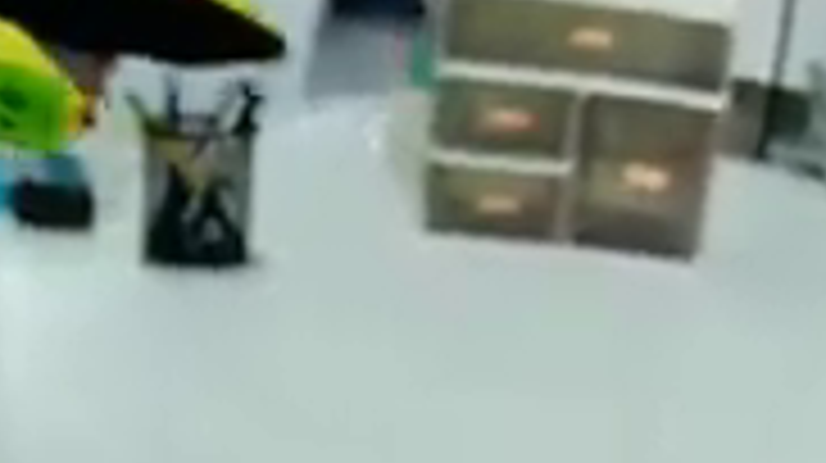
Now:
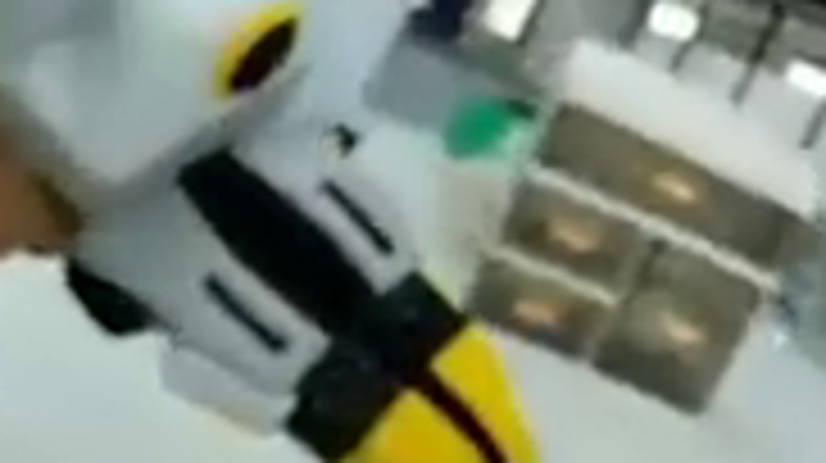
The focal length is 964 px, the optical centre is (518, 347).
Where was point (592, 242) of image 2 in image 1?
[527, 119]
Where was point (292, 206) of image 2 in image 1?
moved
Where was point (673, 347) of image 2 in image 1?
[644, 199]
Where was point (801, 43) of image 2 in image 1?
out of view
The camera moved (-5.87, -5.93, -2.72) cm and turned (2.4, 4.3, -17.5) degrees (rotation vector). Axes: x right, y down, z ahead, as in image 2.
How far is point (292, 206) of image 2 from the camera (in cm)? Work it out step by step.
Same point in image 1: it moved, so can't triangulate
Depth ≈ 24.1 cm
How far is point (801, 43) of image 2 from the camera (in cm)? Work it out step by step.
Same point in image 1: out of view, so can't triangulate
Depth ≈ 617.4 cm
